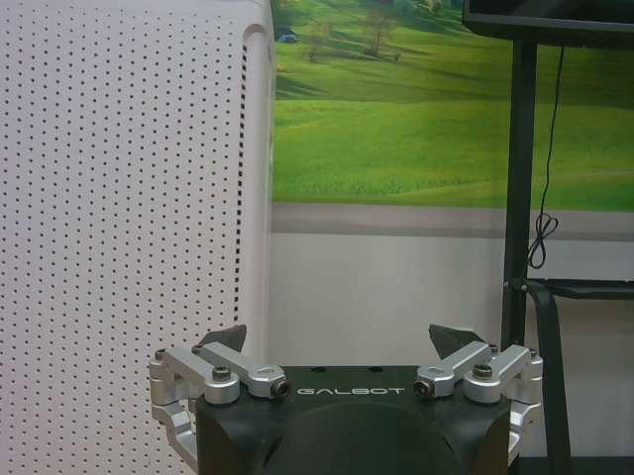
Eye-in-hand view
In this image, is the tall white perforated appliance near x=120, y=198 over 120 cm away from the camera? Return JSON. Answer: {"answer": false}
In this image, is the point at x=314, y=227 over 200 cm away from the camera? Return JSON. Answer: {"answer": false}
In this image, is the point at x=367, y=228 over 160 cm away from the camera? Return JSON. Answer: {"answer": false}
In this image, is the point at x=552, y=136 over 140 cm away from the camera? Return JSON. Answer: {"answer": false}
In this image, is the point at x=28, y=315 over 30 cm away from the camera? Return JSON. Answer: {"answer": true}
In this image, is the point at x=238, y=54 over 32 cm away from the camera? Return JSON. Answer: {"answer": true}
